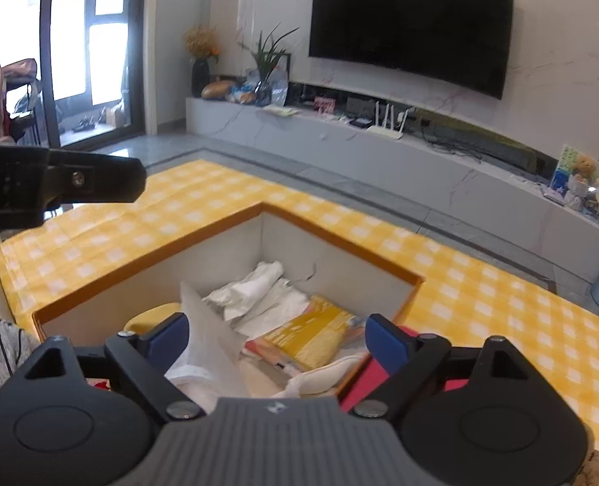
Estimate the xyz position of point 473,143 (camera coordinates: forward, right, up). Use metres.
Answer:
(1.573, 1.005, 0.565)

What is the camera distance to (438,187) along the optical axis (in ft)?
5.109

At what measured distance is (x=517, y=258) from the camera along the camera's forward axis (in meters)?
1.305

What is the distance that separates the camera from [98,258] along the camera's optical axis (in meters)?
0.423

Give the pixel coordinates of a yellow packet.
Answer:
[317, 337]

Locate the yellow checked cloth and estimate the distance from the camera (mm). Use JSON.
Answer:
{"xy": [197, 206], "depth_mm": 567}

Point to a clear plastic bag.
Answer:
[206,337]

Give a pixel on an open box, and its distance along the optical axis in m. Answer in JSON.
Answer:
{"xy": [215, 269], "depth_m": 0.353}

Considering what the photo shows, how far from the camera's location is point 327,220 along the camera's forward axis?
562 millimetres

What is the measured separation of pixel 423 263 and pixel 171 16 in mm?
2726

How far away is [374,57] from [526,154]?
102.7 cm

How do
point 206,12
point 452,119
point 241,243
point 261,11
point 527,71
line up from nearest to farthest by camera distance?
point 241,243 → point 527,71 → point 452,119 → point 261,11 → point 206,12

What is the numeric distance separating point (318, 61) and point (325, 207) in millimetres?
1685

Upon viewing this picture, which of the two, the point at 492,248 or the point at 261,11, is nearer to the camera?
the point at 492,248

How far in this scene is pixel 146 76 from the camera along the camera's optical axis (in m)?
2.170

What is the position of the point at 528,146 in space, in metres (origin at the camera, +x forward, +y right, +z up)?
(1.371, 1.273, 0.526)

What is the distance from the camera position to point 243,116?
209.3cm

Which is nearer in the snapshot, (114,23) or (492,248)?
(492,248)

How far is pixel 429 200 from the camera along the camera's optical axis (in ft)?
5.288

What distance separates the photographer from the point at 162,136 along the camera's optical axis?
7.819ft

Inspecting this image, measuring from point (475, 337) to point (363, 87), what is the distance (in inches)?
71.12
